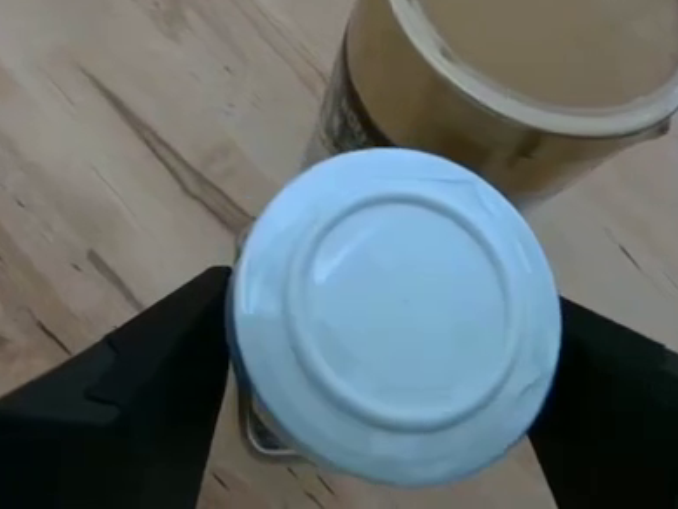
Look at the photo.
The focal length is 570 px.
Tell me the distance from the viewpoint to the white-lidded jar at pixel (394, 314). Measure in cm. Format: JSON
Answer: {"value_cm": 7.2}
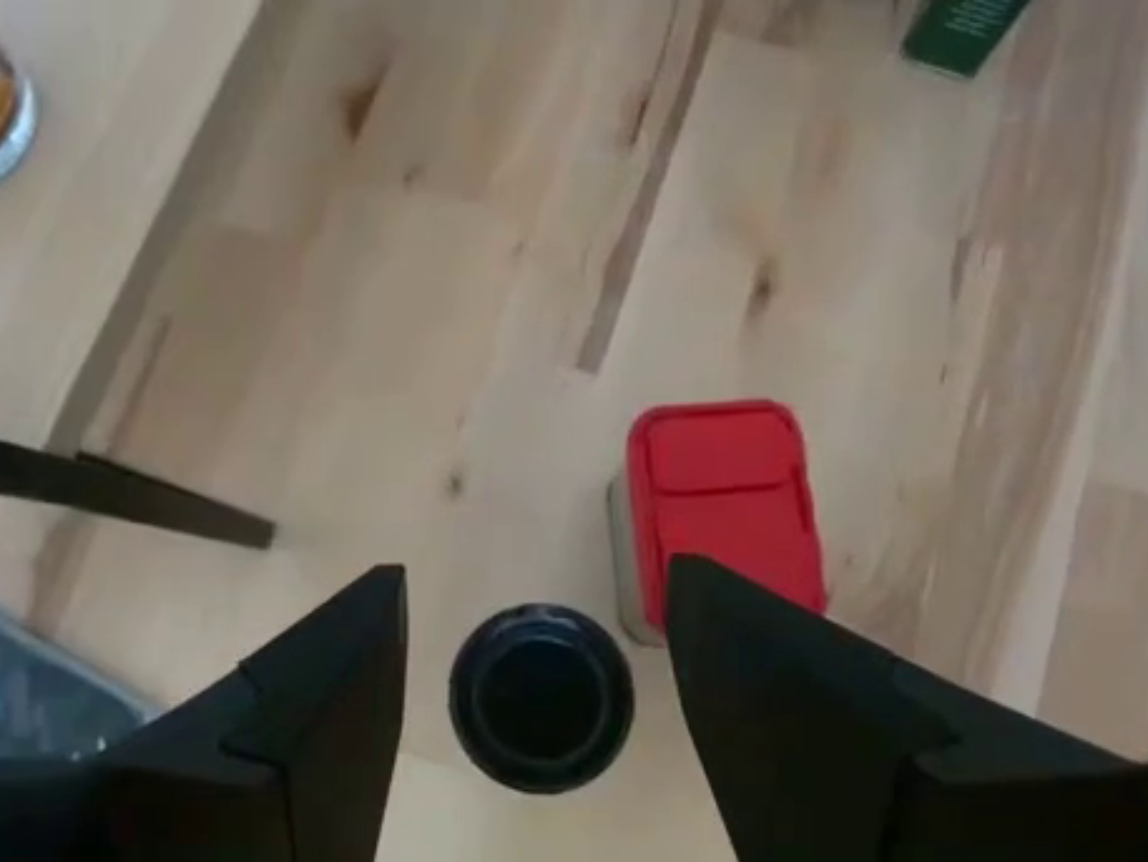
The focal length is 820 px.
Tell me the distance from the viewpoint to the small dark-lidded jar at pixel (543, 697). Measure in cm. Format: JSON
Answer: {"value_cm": 19.0}
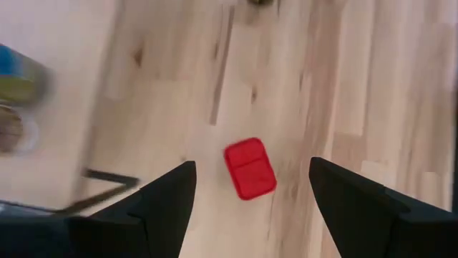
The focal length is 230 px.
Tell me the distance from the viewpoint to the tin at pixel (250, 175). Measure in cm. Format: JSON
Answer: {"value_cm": 26.3}
